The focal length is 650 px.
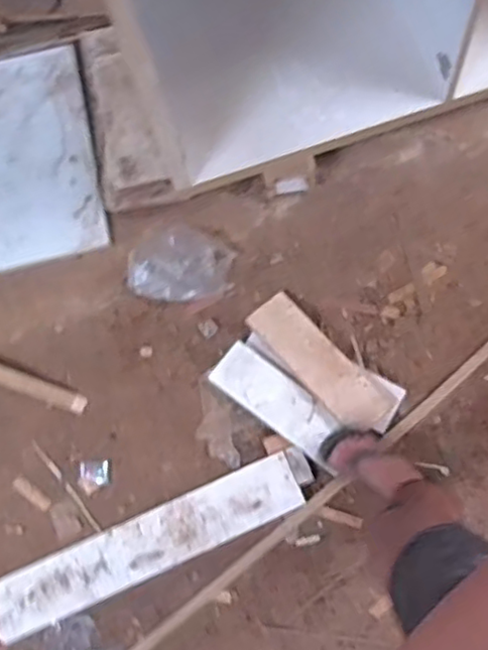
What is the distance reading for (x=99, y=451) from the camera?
1468mm

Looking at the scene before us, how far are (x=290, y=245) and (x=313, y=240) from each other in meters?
0.054

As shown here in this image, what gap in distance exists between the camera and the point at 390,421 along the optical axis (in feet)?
4.452

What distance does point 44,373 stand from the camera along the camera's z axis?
1524mm

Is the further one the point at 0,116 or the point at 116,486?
the point at 0,116

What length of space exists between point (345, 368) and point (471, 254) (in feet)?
1.385

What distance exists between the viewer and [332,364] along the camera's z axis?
1397mm

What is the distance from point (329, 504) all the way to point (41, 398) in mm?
682

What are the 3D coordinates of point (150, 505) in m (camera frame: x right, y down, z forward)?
(-0.197, 0.394, 1.413)

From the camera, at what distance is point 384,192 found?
1.531 meters

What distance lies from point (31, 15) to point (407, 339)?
1.263 meters

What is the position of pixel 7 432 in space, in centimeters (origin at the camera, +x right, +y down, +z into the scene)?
(-51.8, 24.4, 149.8)

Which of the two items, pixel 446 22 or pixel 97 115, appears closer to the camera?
pixel 446 22

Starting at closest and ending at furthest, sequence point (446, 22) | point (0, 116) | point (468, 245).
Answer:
point (446, 22) < point (468, 245) < point (0, 116)

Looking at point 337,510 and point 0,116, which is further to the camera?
point 0,116

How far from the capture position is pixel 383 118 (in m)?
1.462

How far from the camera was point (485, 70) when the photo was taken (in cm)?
160.1

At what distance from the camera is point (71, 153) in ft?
5.311

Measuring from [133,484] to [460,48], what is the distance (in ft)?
3.758

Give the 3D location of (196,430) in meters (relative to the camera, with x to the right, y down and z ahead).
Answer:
(-0.102, 0.239, 1.450)

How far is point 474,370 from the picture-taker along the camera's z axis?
1367mm

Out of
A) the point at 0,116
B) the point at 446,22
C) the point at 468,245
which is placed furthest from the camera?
the point at 0,116

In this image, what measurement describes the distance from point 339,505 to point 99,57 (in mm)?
1228
